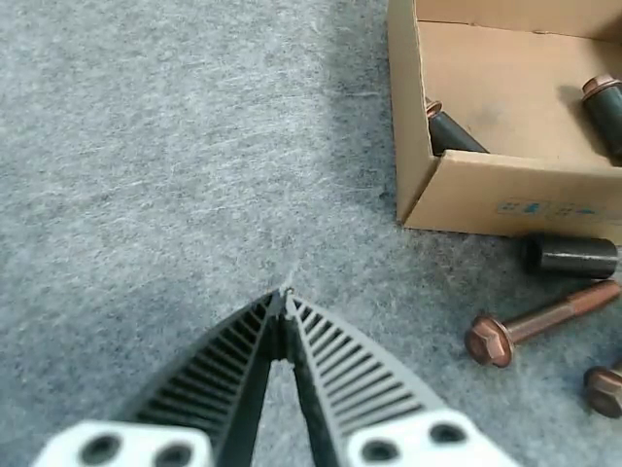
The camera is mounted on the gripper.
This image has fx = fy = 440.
The box at (429, 164) from the bolt at (538, 321), distance in inches? No need to be exact. Tell me briefly. -> roughly 3 inches
What's the z-distance of the bolt at (538, 321) from the camera in inches? No need to be exact. Tell me briefly. -> Roughly 7 inches from the viewpoint.
Tell which is farther away: the sleeve at (572, 255) or the box at (429, 164). Tell me briefly. -> My answer is the sleeve.
Guess how far the surface at (301, 344) is from the lens. Measure in inches. No need to be exact. Tell me briefly. -> Approximately 4 inches.
Roughly how far is the sleeve at (572, 255) from the surface at (271, 423) in the actual scene in inches? No need to be exact. Tell me briefly. -> Somewhere around 6 inches.
Of the two, the surface at (302, 338) and the surface at (554, 383), which one is farther back? Tell me briefly. -> the surface at (554, 383)
